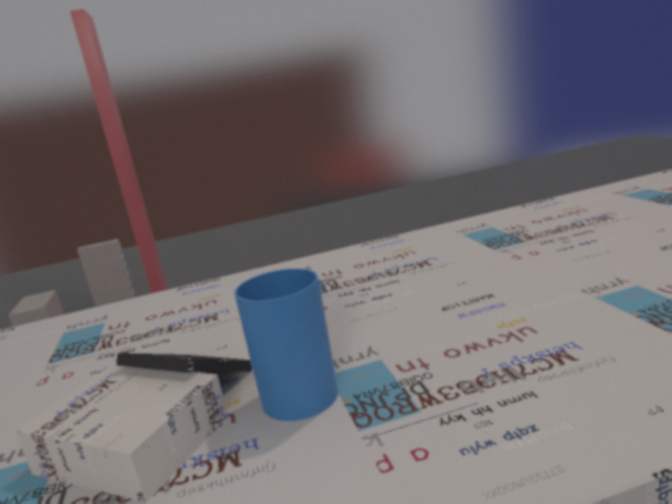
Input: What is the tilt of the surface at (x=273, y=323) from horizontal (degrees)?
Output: 90
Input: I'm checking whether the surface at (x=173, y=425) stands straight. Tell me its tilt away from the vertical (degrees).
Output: 1
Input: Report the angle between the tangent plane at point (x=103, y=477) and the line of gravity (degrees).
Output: 0
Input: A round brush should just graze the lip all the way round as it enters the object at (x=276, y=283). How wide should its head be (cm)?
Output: 5.9
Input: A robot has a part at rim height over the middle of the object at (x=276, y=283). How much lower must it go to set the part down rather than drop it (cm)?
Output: 9.3
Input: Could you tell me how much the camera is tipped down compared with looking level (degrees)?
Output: 18
